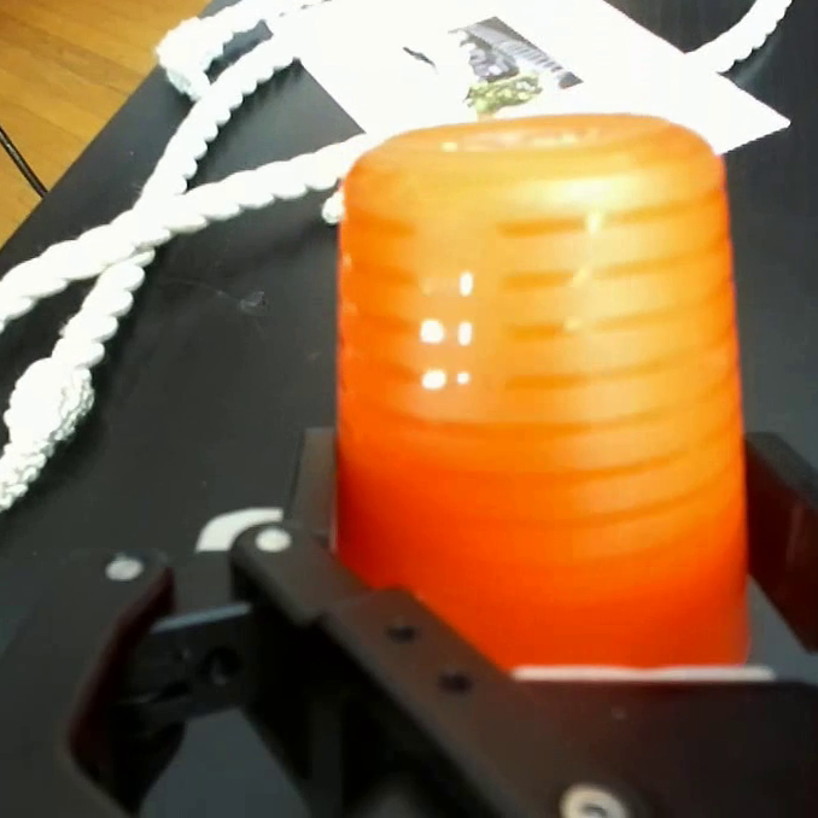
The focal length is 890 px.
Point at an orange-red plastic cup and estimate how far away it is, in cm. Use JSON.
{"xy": [539, 445], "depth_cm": 12.8}
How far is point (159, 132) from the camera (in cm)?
34.2
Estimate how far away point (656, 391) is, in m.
0.129
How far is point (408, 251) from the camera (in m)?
0.131
